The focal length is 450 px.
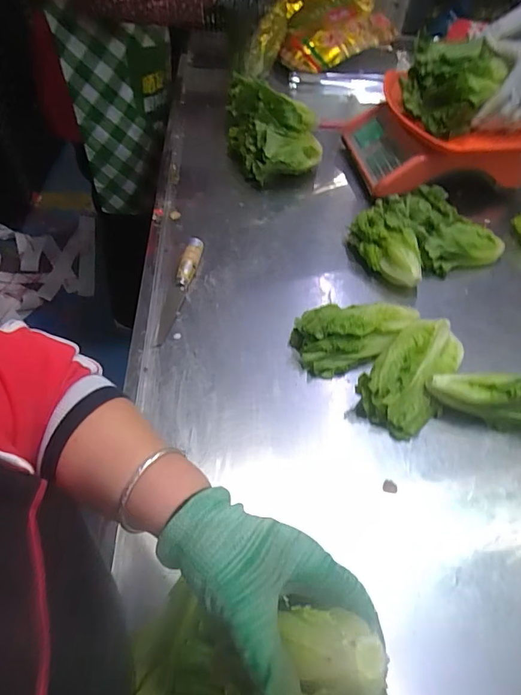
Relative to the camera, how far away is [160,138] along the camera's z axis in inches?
43.73

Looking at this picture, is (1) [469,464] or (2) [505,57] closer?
(1) [469,464]

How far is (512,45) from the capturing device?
2.538 ft

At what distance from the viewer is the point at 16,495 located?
0.231 metres

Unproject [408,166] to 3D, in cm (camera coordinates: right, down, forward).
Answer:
(26.9, -32.9, 81.2)

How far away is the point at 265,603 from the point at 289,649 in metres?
0.024

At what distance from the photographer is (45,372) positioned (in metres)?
0.322

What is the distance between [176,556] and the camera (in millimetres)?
267

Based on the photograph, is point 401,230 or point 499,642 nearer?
point 499,642

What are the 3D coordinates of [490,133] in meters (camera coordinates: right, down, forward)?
(0.407, -0.379, 0.792)

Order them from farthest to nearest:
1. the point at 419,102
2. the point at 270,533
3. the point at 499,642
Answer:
the point at 419,102 > the point at 499,642 > the point at 270,533

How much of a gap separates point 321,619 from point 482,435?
40.2 cm

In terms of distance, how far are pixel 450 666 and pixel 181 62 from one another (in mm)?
1413

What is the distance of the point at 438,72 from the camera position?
2.430 feet

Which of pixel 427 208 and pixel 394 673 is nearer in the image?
pixel 394 673

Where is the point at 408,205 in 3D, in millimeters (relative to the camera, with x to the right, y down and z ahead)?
(241, -231, 728)

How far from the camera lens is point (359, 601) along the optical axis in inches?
9.75

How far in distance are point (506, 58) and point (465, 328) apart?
47.9cm

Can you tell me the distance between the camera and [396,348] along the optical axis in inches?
22.73

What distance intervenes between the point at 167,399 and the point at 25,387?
0.871 feet

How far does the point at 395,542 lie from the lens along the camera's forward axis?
19.09 inches

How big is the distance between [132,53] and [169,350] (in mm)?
724

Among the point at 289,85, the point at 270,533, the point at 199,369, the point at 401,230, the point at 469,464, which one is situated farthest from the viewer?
the point at 289,85
